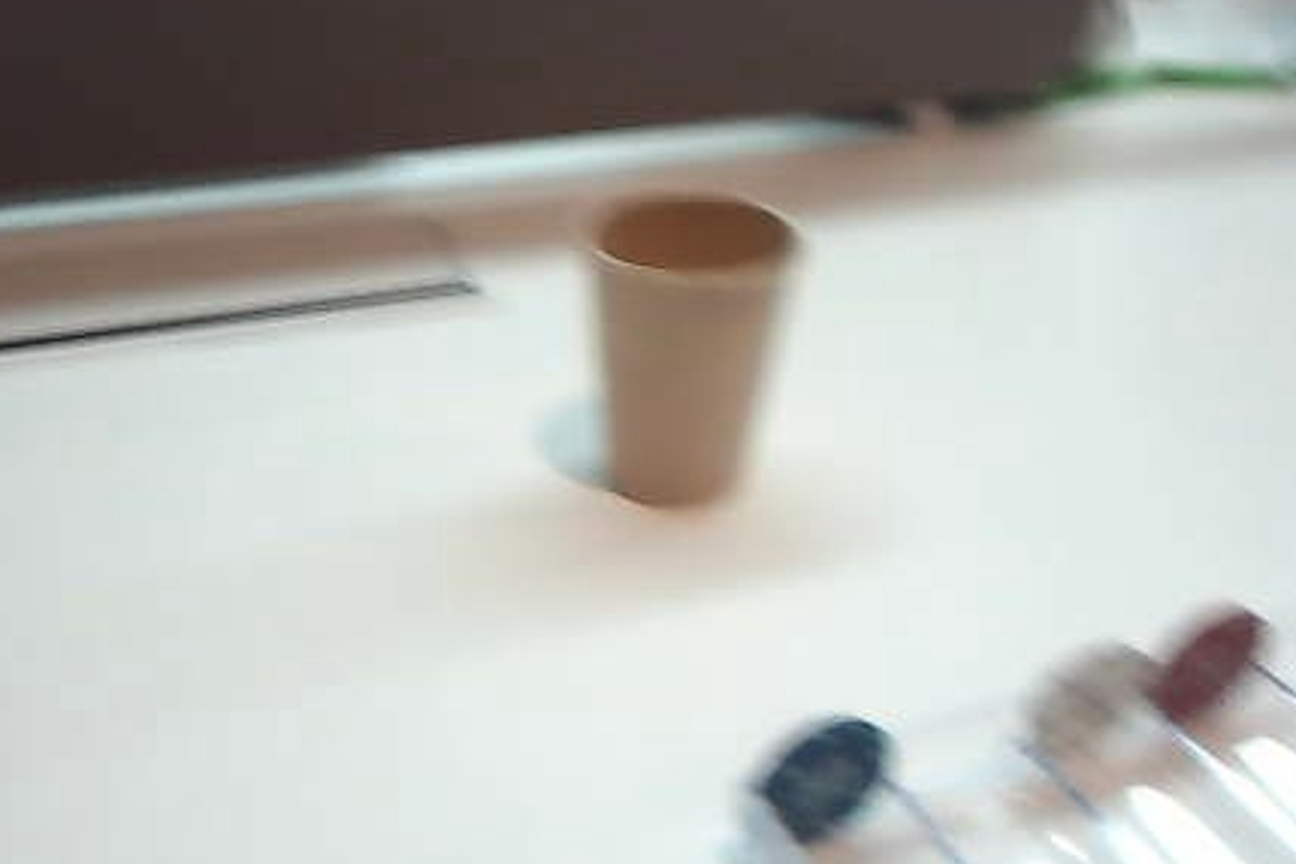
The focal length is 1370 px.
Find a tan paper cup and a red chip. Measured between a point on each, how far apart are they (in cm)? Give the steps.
Tan paper cup: at (690, 315), depth ≈ 42.1 cm
Red chip: at (1206, 666), depth ≈ 37.3 cm
Gap in the image plane ≈ 17.0 cm
Depth gap = 42.1 - 37.3 = 4.8 cm
Total distance = sqrt(gap in the image plane^2 + depth gap^2) = sqrt(17.0^2 + 4.8^2) = 17.7 cm
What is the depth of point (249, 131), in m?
0.67
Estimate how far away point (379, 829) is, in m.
0.35
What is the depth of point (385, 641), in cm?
41.1
